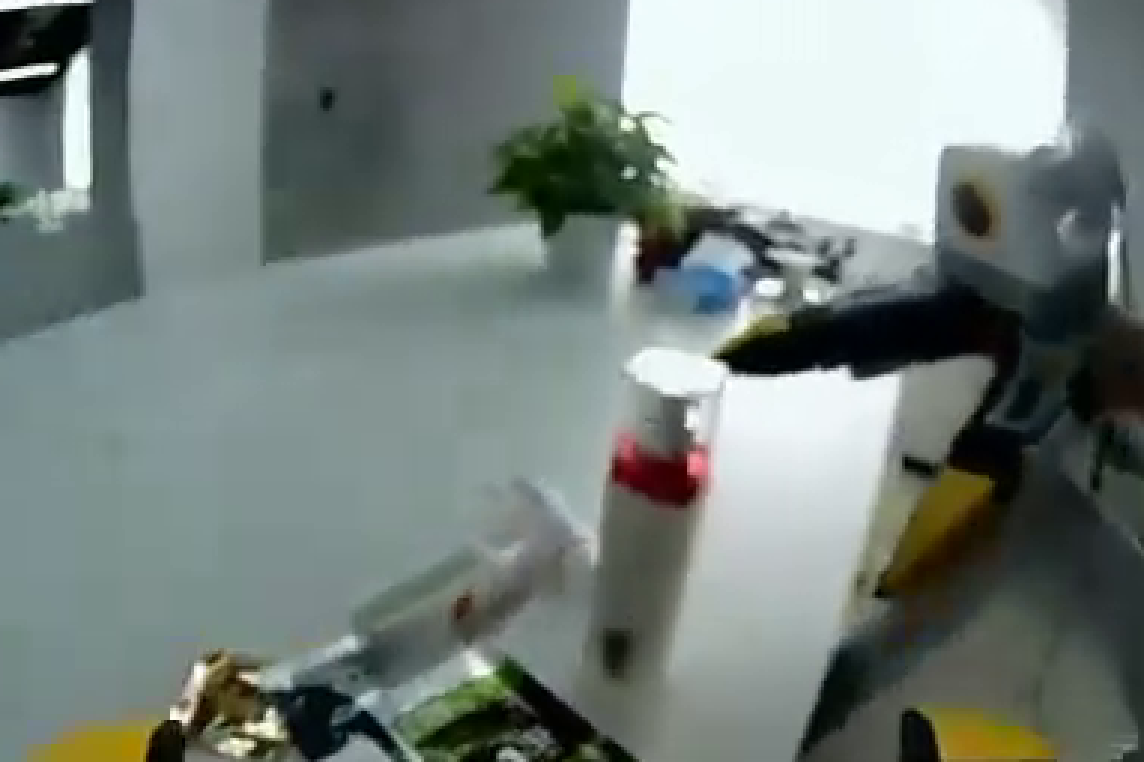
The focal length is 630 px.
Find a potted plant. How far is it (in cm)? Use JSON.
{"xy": [586, 165], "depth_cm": 100.8}
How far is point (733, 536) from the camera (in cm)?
42.6
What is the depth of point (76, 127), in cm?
341.8
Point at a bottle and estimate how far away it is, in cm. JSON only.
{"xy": [658, 461], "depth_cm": 24.4}
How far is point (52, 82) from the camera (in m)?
3.474
